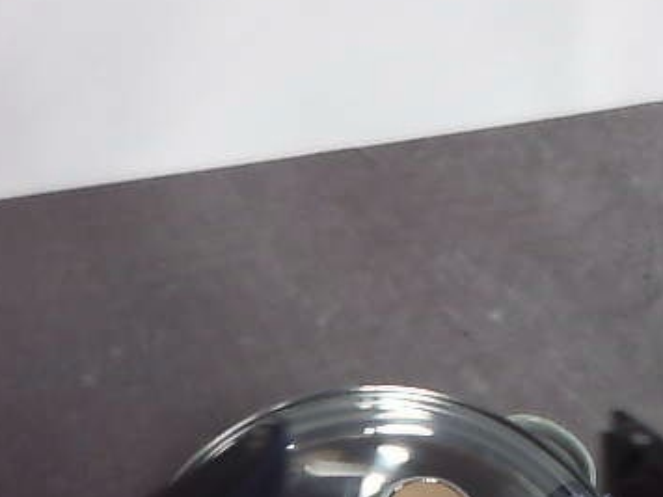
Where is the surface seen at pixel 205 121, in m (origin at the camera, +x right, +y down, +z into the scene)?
(-0.119, -0.121, 0.841)

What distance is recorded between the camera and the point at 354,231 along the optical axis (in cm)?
81.7

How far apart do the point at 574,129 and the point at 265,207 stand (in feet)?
1.483

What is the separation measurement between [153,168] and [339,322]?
0.261 m

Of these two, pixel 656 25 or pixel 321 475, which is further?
pixel 656 25

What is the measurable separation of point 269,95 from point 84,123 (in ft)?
0.570

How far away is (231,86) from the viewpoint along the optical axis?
827 mm

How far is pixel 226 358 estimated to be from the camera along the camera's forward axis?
0.665 m

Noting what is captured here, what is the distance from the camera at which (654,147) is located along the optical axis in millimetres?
1050

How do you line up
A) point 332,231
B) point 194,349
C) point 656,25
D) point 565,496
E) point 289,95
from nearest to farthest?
point 565,496 < point 194,349 < point 332,231 < point 289,95 < point 656,25

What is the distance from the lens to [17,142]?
767mm

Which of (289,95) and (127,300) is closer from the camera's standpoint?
(127,300)

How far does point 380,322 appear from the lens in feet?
2.357

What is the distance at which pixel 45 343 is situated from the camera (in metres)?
0.661

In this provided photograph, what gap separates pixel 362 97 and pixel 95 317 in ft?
1.237

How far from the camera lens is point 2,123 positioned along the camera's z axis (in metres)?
0.751

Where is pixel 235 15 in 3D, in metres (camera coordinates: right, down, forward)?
(-0.084, -0.208, 0.783)

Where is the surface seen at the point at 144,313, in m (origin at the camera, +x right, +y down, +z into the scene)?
(-0.146, 0.052, 0.696)

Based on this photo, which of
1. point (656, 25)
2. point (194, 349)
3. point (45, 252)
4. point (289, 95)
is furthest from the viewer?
point (656, 25)

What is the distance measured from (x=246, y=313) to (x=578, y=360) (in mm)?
286

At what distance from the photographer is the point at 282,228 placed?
80.4 cm

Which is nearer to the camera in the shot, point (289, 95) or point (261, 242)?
point (261, 242)

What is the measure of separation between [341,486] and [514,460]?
9.6cm
